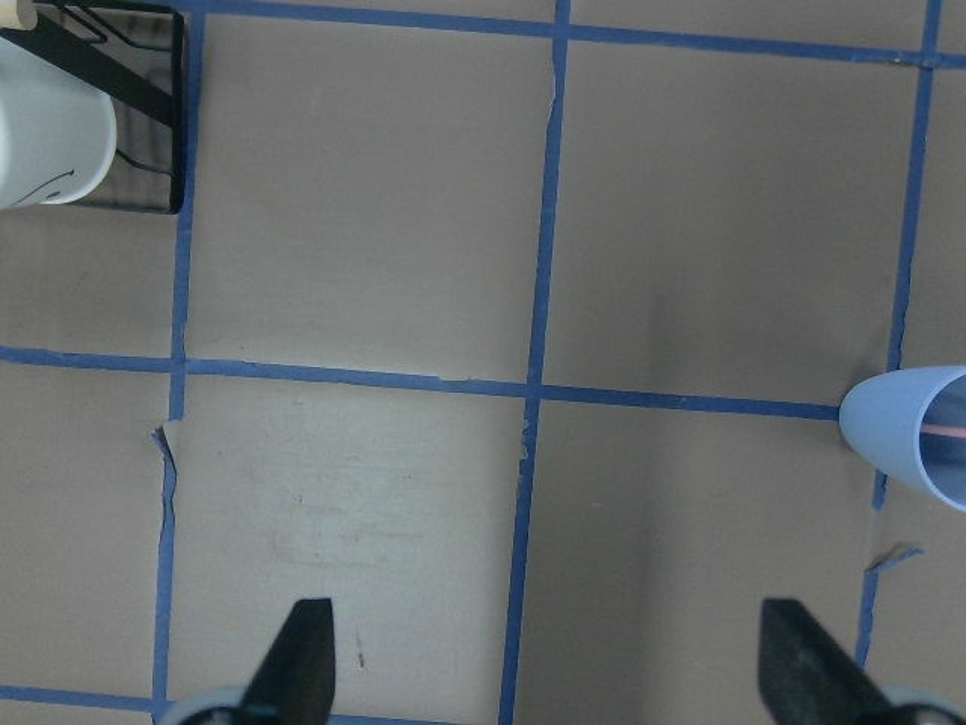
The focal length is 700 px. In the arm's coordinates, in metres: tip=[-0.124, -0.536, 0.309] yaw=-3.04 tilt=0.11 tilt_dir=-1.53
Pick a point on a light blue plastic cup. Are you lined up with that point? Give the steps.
Light blue plastic cup: pixel (886, 408)
Where the gripper would land: (507, 449)
Offset right in the image ≈ 0.219 m
Offset up in the image ≈ 0.027 m
Image right, in the arm's axes = (cos(yaw), sin(yaw)) = (cos(-3.04), sin(-3.04)) = (-0.995, -0.101)
Image up, in the arm's axes = (-sin(yaw), cos(yaw)) = (0.101, -0.995)
Move = offset right × image right + offset up × image up = 0.219 × (-0.995, -0.101) + 0.027 × (0.101, -0.995) = (-0.215, -0.049) m
Target = tip + move = (-0.124, -0.536) + (-0.215, -0.049) = (-0.339, -0.585) m
Distance to move = √((-0.215)² + (-0.049)²) = 0.221 m
Lined up (within 0.02 m)? 0.221 ≥ 0.02, so no
